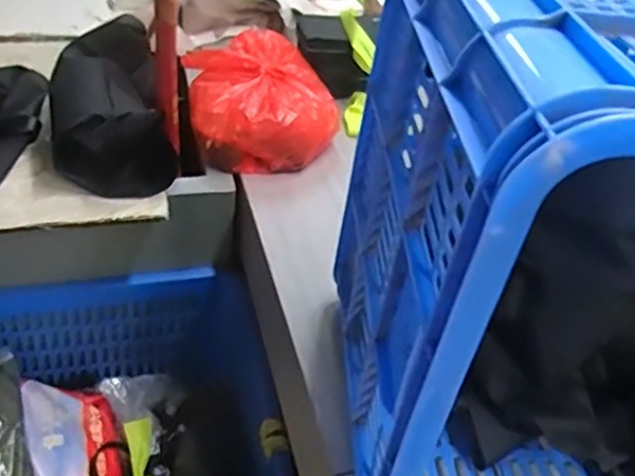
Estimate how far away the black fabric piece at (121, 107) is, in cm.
82.0
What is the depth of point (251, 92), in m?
0.86
